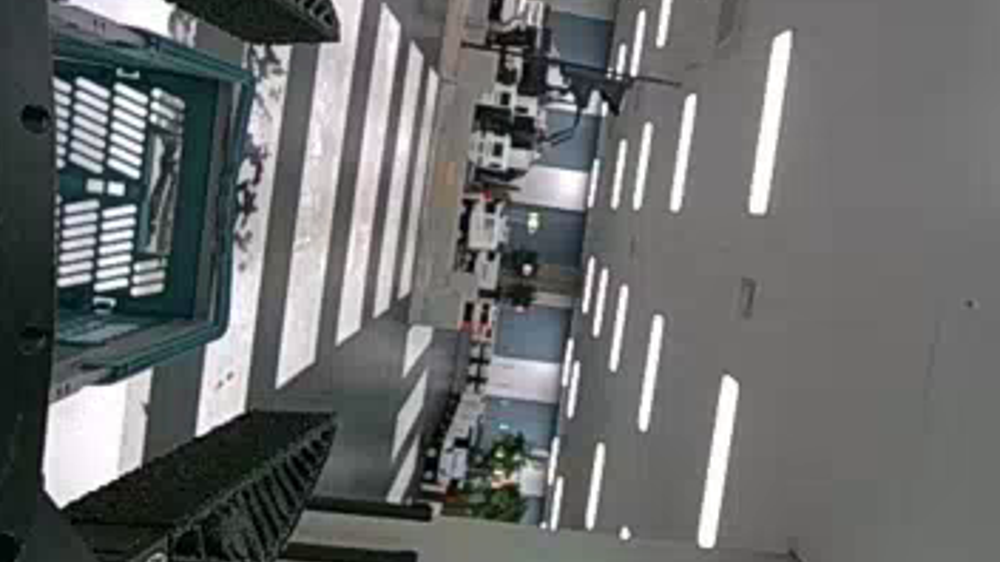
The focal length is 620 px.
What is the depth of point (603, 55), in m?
12.889
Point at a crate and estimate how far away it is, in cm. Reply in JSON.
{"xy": [154, 103], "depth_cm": 44.5}
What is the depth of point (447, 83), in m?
6.540
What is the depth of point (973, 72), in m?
2.313
